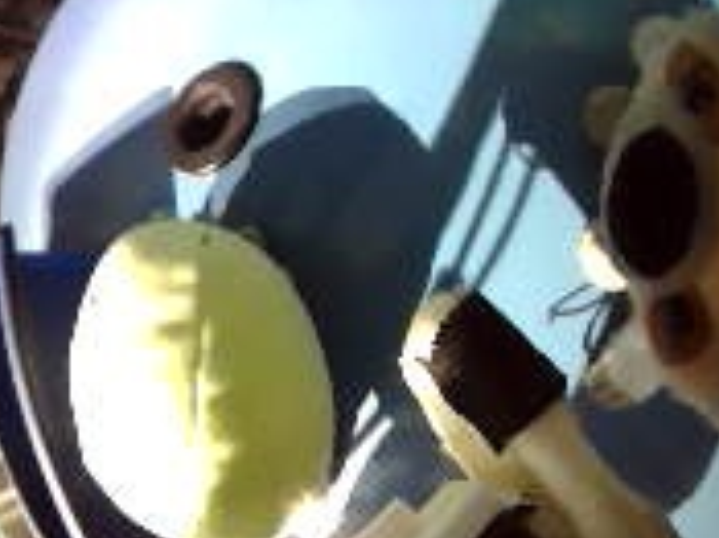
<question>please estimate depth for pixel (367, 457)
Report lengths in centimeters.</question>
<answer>14.8cm</answer>
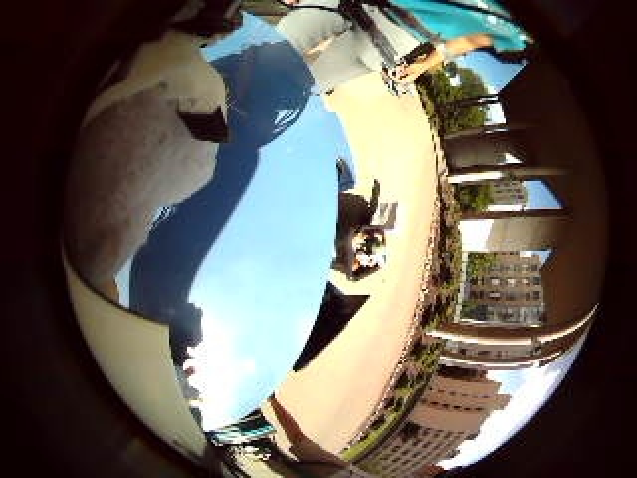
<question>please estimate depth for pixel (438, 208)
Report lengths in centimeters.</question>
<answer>525.5cm</answer>
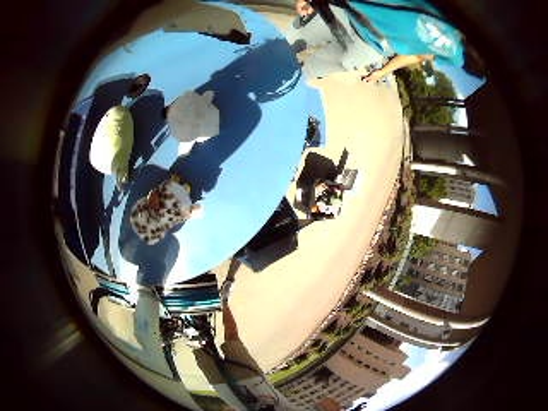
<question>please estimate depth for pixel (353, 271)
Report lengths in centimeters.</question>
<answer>332.4cm</answer>
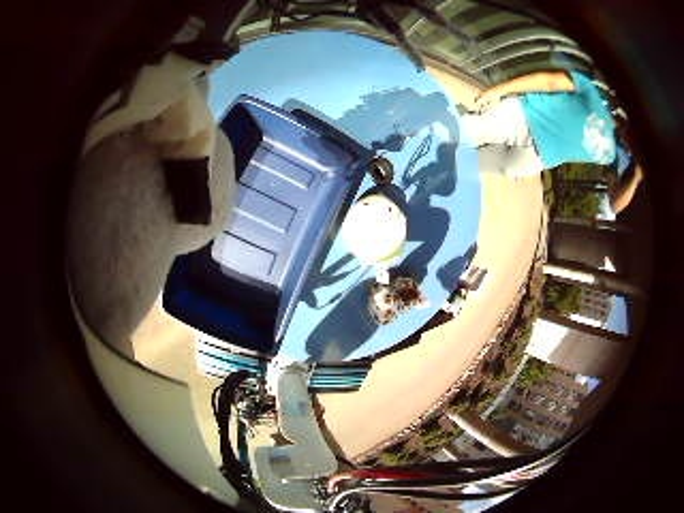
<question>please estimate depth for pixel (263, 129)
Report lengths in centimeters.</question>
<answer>24.1cm</answer>
